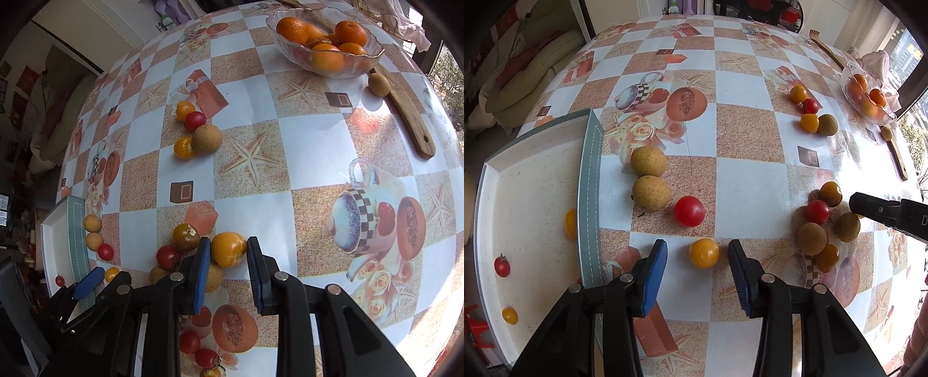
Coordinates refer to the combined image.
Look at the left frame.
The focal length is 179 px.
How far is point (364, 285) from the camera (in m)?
0.095
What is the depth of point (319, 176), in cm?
12.3
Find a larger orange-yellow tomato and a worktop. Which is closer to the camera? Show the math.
Larger orange-yellow tomato: at (228, 248), depth ~ 10.9 cm
Worktop: at (304, 139), depth ~ 13.2 cm
Comparison: 10.9 < 13.2
Answer: larger orange-yellow tomato
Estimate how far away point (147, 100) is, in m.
0.213
